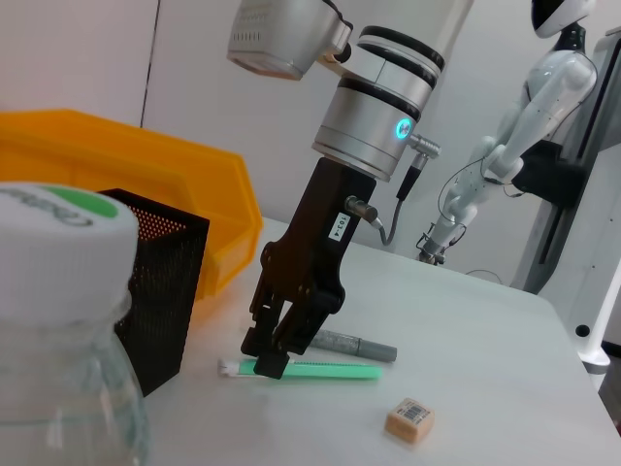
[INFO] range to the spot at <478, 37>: 207.4 cm
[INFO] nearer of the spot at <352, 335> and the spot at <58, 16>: The spot at <352, 335>
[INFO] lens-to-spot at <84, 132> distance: 56.9 cm
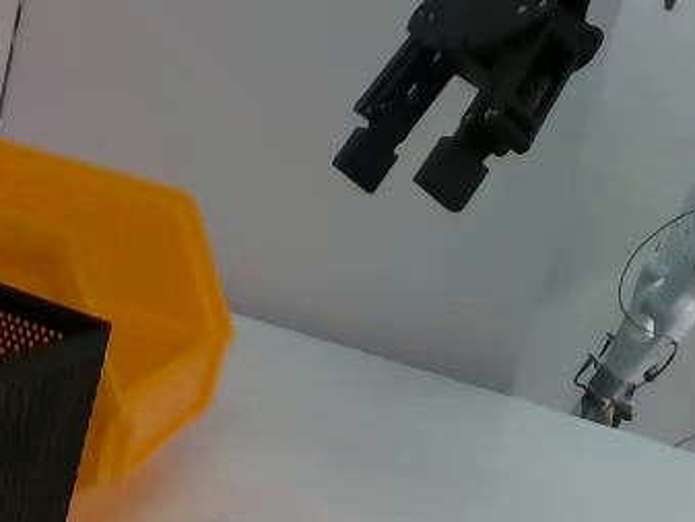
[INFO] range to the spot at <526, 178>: 82.8 cm
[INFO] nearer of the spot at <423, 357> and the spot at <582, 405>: The spot at <423, 357>
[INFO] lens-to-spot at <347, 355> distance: 81.7 cm
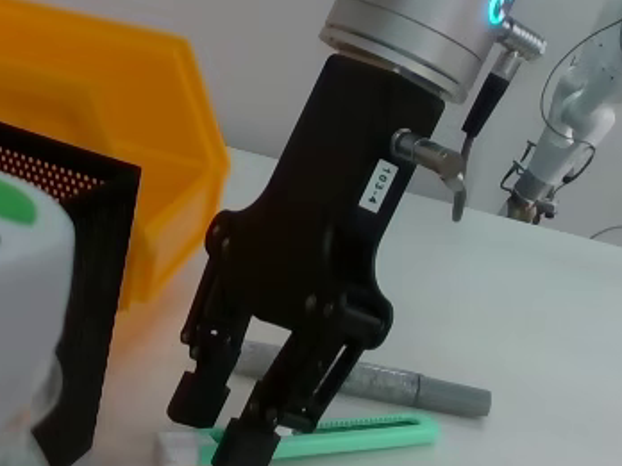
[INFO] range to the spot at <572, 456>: 47.3 cm
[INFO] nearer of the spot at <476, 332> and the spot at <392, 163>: The spot at <392, 163>
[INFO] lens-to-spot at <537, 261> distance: 70.9 cm
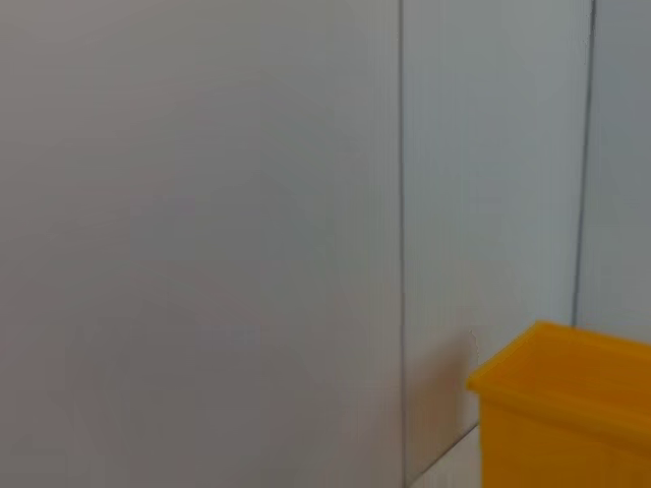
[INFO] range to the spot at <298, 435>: 38.3 cm
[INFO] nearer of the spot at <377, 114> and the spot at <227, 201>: The spot at <227, 201>
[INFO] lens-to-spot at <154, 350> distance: 28.8 cm
